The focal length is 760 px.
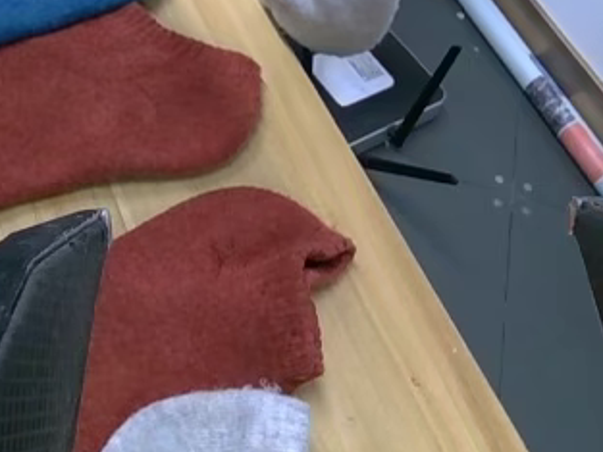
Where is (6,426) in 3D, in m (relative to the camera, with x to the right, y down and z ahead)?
(-0.026, 0.018, 0.068)

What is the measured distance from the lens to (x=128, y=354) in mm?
254

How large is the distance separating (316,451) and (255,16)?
7.93 inches

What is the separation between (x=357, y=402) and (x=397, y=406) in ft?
0.047

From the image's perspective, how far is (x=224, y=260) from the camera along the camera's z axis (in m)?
0.278

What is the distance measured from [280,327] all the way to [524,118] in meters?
1.042

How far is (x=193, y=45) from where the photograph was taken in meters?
0.326

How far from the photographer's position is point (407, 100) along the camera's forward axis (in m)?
1.069

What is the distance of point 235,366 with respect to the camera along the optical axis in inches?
10.07

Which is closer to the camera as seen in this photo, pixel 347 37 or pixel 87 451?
pixel 87 451

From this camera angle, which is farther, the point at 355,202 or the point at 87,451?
the point at 355,202

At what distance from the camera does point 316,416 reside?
265 mm

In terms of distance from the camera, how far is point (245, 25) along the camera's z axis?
0.350m

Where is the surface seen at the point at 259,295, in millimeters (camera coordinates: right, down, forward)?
(-14, 24, 265)

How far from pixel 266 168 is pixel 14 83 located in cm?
11.0

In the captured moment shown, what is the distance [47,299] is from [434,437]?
0.692 ft

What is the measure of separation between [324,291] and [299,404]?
5.3cm

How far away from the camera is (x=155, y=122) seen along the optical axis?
0.303 meters

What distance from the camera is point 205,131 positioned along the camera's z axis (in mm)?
304

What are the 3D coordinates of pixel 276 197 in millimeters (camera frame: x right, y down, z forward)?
(-9, -12, 296)
